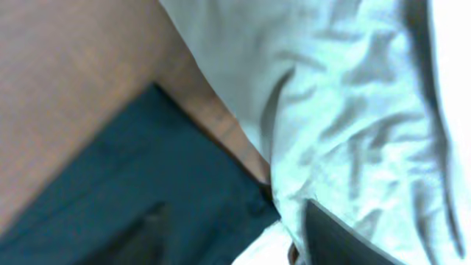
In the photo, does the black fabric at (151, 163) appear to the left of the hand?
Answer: yes
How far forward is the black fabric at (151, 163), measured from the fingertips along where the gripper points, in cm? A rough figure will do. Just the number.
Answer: 8
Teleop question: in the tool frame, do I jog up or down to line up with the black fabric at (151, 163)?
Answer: down
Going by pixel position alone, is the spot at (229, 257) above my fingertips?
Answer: no
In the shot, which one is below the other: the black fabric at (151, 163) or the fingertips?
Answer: the fingertips
